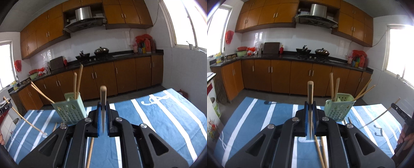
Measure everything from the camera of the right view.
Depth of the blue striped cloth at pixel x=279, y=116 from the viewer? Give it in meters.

~0.35 m

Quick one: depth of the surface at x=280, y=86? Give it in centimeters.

~147 cm

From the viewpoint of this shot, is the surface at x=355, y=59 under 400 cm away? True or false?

True

